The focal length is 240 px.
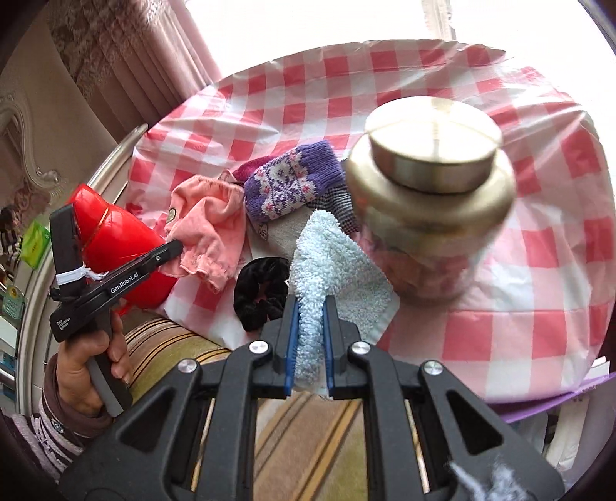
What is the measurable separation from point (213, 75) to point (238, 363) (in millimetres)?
812

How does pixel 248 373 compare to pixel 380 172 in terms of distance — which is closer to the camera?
pixel 248 373

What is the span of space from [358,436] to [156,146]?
2.061 feet

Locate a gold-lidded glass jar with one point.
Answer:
(431, 174)

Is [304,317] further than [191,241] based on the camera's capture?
No

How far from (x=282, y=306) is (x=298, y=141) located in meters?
0.372

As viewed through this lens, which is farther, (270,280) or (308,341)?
(270,280)

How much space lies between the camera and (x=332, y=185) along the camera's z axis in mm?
272

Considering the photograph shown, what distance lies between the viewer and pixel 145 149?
42.9 centimetres

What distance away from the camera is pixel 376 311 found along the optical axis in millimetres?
144

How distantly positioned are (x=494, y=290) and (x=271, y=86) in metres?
0.633

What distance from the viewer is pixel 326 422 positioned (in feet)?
0.511

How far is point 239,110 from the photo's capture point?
543 millimetres

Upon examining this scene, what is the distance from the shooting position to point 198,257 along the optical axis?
26.4 cm

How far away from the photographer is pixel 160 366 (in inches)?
8.23

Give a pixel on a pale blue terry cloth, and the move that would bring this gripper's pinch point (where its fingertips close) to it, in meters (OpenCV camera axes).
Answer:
(327,266), offset (0.008, -0.023, 0.001)

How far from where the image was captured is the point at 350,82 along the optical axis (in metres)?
0.446

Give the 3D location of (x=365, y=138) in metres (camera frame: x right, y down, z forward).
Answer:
(0.045, -0.084, 0.180)

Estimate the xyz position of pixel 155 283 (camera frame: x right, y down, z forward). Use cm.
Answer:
(-25.0, 6.8, 31.7)
